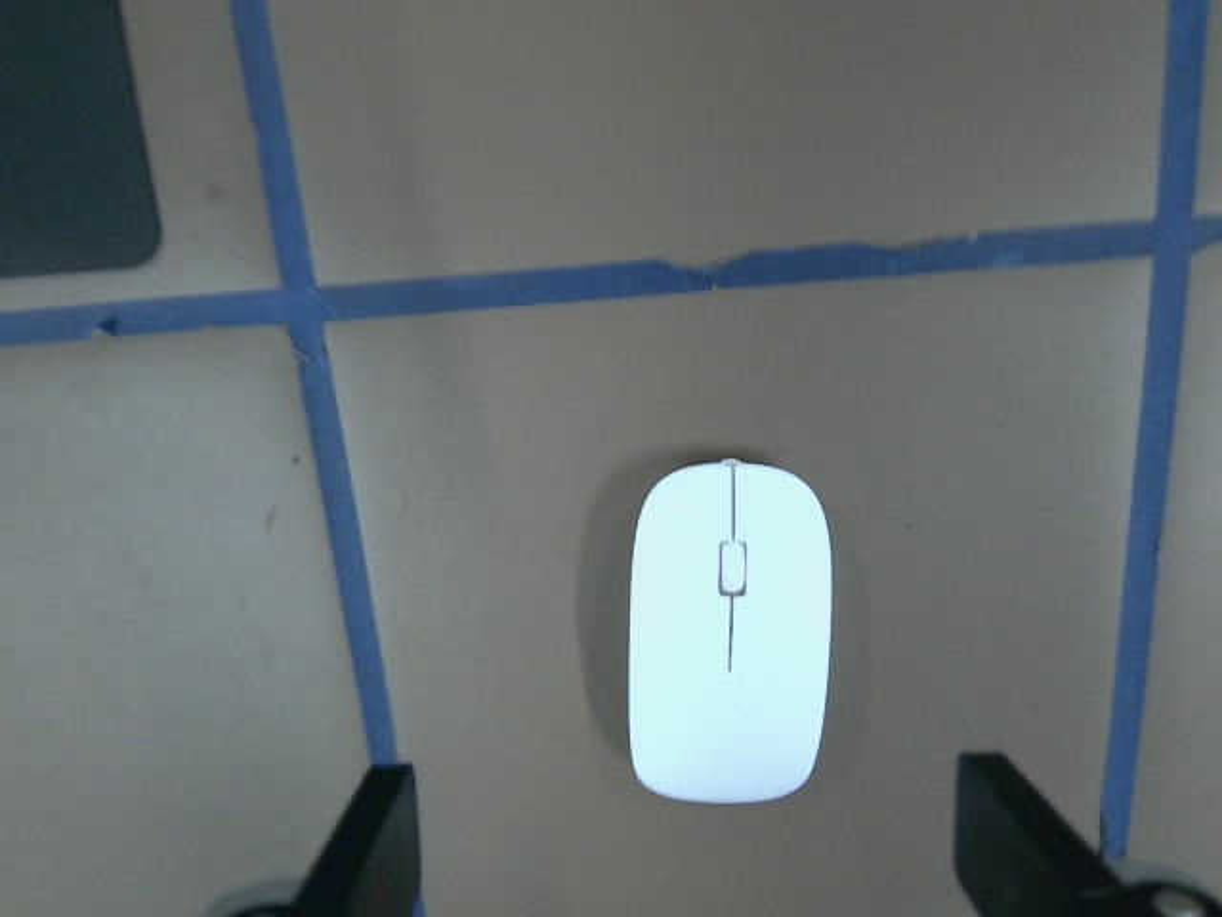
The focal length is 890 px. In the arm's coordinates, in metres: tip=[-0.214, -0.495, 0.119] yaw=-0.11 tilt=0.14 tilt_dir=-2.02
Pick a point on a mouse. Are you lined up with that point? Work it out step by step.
Mouse: at (730, 633)
Going straight down, the gripper lands at: (672, 581)
Offset right in the image ~ 0.016 m
Offset up in the image ~ -0.015 m
Image right, in the arm's axes = (cos(yaw), sin(yaw)) = (cos(-0.11), sin(-0.11)) = (0.994, -0.110)
Image up, in the arm's axes = (-sin(yaw), cos(yaw)) = (0.110, 0.994)
Move = offset right * image right + offset up * image up = 0.016 * (0.994, -0.110) + (-0.015) * (0.110, 0.994) = (0.014, -0.017) m
Goal = tip + move = (-0.214, -0.495) + (0.014, -0.017) = (-0.200, -0.512) m
Distance to move = sqrt(0.014**2 + (-0.017)**2) = 0.022 m
Lined up (within 0.02 m)? 0.022 >= 0.02, so no
